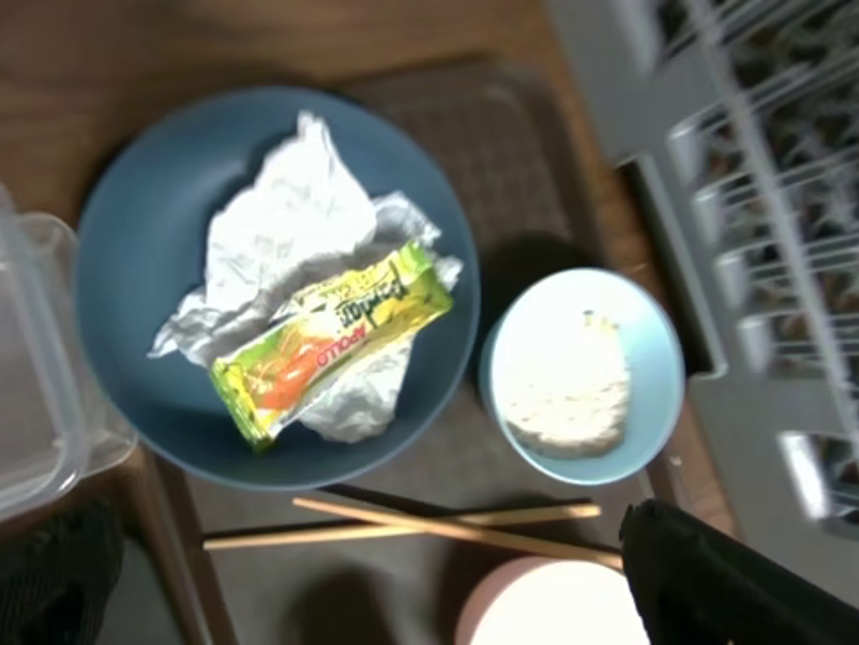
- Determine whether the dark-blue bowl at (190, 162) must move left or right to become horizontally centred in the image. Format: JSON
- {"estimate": "right"}
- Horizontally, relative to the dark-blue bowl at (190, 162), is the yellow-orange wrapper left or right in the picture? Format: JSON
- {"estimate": "right"}
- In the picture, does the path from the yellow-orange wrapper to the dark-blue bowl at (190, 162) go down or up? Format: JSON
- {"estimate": "up"}
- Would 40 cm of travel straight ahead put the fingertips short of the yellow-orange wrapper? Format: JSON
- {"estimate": false}
